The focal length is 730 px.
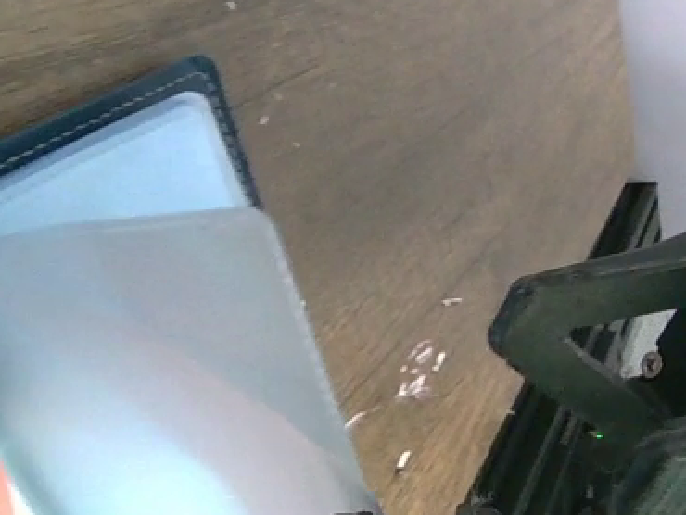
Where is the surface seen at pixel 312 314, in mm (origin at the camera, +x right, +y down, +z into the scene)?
(-8, 16, 202)

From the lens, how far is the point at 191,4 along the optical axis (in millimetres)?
167

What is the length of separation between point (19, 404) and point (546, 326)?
0.087 meters

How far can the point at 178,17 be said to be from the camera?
0.537ft

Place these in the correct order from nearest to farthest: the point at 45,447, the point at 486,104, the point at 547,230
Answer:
1. the point at 45,447
2. the point at 486,104
3. the point at 547,230

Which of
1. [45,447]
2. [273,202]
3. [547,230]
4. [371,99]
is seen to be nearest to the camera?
[45,447]

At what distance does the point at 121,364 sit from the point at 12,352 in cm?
2.6

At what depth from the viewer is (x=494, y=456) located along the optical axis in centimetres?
31.0

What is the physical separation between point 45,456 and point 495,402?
8.99 inches

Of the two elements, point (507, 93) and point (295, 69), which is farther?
point (507, 93)

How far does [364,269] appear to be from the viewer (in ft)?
0.738

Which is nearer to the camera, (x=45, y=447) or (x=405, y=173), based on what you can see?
(x=45, y=447)

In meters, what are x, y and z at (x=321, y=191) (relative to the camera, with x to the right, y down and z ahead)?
(-0.006, -0.018, 0.207)

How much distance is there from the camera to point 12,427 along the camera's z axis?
4.50 inches

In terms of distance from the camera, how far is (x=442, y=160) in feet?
0.885

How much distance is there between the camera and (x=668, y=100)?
1.853 feet

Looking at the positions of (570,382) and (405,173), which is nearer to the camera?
(570,382)

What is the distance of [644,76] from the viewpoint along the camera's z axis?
0.565m

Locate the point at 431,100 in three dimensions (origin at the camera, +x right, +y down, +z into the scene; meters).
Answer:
(0.032, -0.056, 0.263)

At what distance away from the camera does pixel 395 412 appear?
239 millimetres

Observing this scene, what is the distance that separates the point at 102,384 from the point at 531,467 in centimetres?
27.6

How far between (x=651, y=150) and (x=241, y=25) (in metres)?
0.498

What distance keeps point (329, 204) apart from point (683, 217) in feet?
1.629
